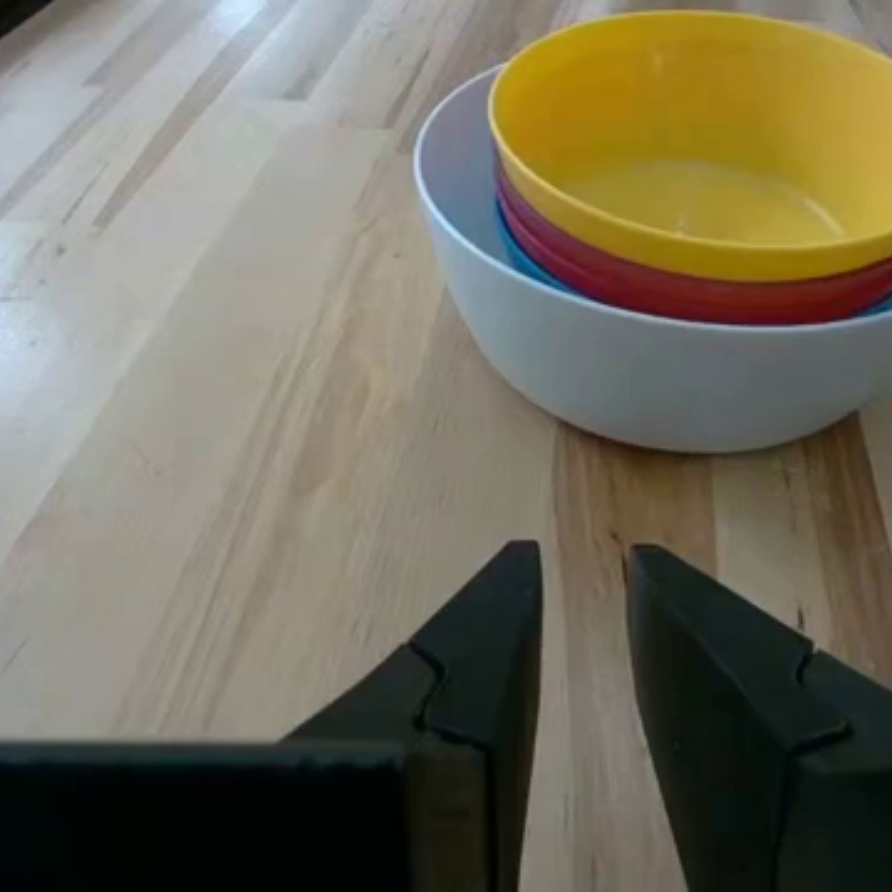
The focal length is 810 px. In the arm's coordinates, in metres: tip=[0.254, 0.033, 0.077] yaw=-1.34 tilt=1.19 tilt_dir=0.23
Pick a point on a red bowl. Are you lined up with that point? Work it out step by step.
Red bowl: at (623, 283)
Going straight down, the gripper lands at: (568, 828)
Error right in the picture ≈ 0.013 m
Error up in the picture ≈ 0.091 m
Picture right, in the arm's axes = (cos(yaw), sin(yaw)) = (cos(-1.34), sin(-1.34)) = (0.229, -0.973)
Picture up, in the arm's axes = (-sin(yaw), cos(yaw)) = (0.973, 0.229)
Move = error right * picture right + error up * picture up = 0.013 * (0.229, -0.973) + 0.091 * (0.973, 0.229) = (0.092, 0.008) m
Target = tip + move = (0.254, 0.033) + (0.092, 0.008) = (0.346, 0.041) m
Distance to move = sqrt(0.092^2 + 0.008^2) = 0.092 m
Lined up (within 0.02 m)? 0.092 >= 0.02, so no
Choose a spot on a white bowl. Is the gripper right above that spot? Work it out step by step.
White bowl: at (672, 385)
Going straight down, the gripper lands at: (568, 828)
Error right in the picture ≈ 0.026 m
Error up in the picture ≈ 0.083 m
Picture right, in the arm's axes = (cos(yaw), sin(yaw)) = (cos(-1.34), sin(-1.34)) = (0.229, -0.973)
Picture up, in the arm's axes = (-sin(yaw), cos(yaw)) = (0.973, 0.229)
Move = error right * picture right + error up * picture up = 0.026 * (0.229, -0.973) + 0.083 * (0.973, 0.229) = (0.087, -0.006) m
Target = tip + move = (0.254, 0.033) + (0.087, -0.006) = (0.341, 0.027) m
Distance to move = sqrt(0.087^2 + (-0.006)^2) = 0.087 m
Lined up (within 0.02 m)? 0.087 >= 0.02, so no
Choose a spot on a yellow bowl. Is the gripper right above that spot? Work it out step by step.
Yellow bowl: at (722, 139)
Going straight down, the gripper lands at: (568, 828)
Error right in the picture ≈ 0.055 m
Error up in the picture ≈ 0.189 m
Picture right, in the arm's axes = (cos(yaw), sin(yaw)) = (cos(-1.34), sin(-1.34)) = (0.229, -0.973)
Picture up, in the arm's axes = (-sin(yaw), cos(yaw)) = (0.973, 0.229)
Move = error right * picture right + error up * picture up = 0.055 * (0.229, -0.973) + 0.189 * (0.973, 0.229) = (0.196, -0.010) m
Target = tip + move = (0.254, 0.033) + (0.196, -0.010) = (0.450, 0.023) m
Distance to move = sqrt(0.196^2 + (-0.010)^2) = 0.196 m
Lined up (within 0.02 m)? 0.196 >= 0.02, so no
